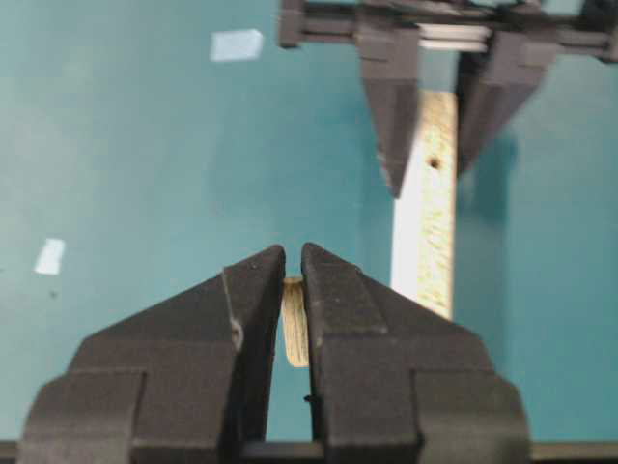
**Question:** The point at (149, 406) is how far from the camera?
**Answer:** 7 centimetres

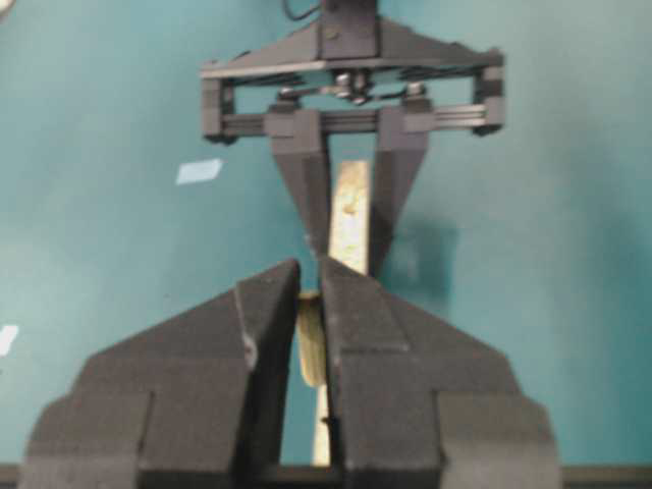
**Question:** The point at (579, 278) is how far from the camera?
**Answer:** 34 centimetres

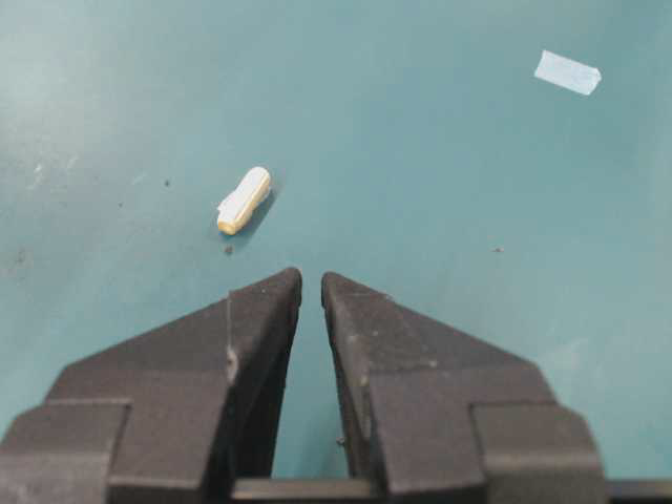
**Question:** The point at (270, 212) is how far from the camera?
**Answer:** 21 centimetres

